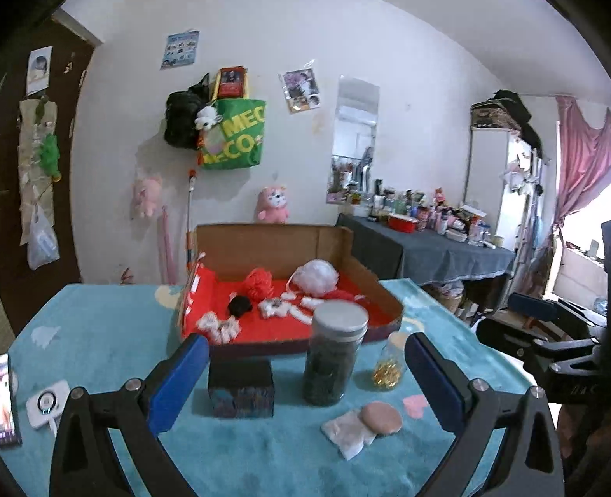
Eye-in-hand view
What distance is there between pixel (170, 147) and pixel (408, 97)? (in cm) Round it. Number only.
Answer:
161
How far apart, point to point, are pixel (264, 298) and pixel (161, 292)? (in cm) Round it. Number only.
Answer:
24
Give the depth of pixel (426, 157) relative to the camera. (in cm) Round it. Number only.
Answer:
155
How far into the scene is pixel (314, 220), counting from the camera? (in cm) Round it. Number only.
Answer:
149
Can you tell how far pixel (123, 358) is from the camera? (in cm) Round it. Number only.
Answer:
25
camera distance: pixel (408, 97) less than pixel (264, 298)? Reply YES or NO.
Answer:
NO
